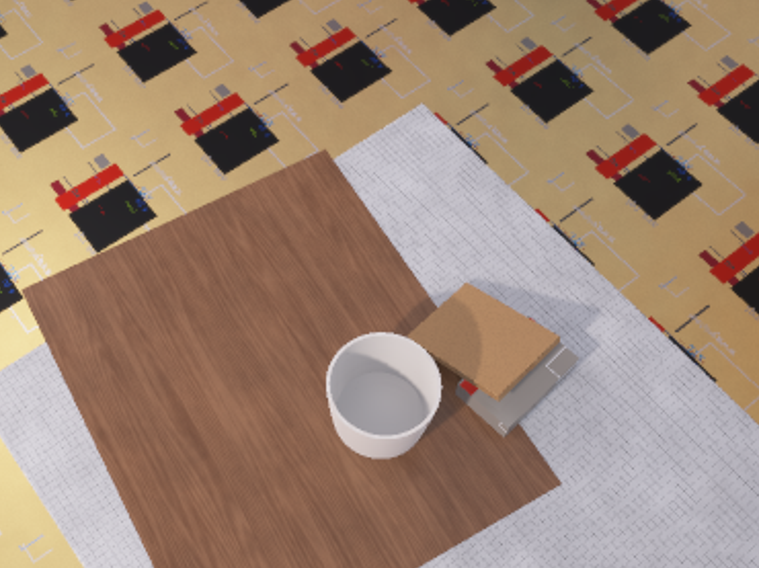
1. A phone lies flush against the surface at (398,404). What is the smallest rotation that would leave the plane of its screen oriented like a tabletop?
0 degrees
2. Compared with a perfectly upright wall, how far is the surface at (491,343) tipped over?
71 degrees
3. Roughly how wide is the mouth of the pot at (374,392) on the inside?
11.3 centimeters
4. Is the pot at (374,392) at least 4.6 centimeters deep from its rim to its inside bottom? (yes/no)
Yes
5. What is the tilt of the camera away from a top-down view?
29 degrees
